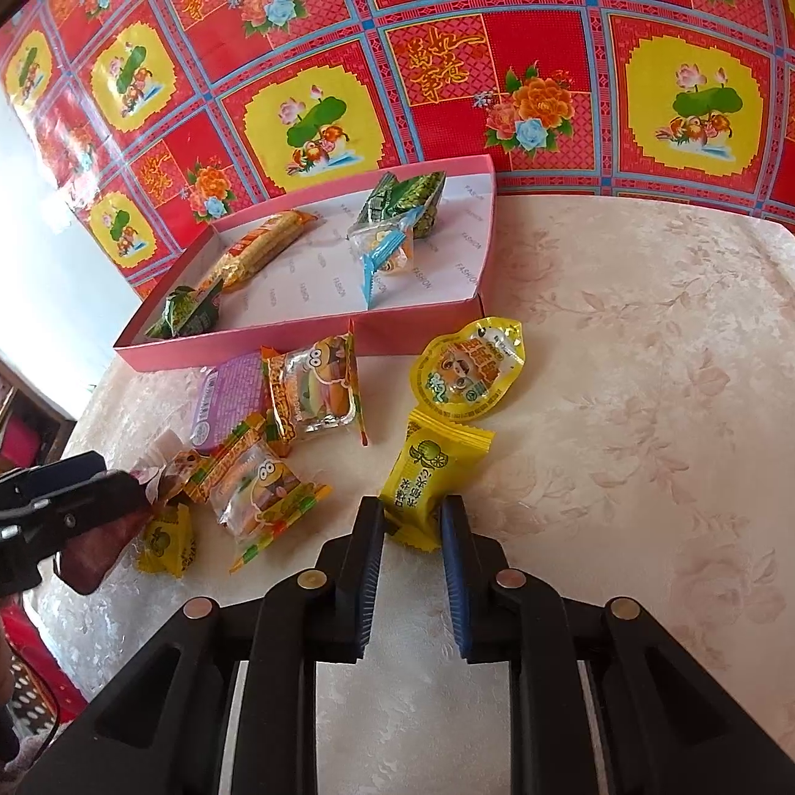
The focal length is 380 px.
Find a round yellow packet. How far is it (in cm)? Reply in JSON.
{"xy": [466, 371], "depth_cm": 14.1}
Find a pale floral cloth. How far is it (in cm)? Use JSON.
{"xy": [696, 451], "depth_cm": 11.5}
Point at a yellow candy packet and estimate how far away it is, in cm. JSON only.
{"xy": [438, 457], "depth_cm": 11.5}
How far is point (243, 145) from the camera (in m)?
0.241
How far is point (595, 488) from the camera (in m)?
0.121
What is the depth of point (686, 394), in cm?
12.8
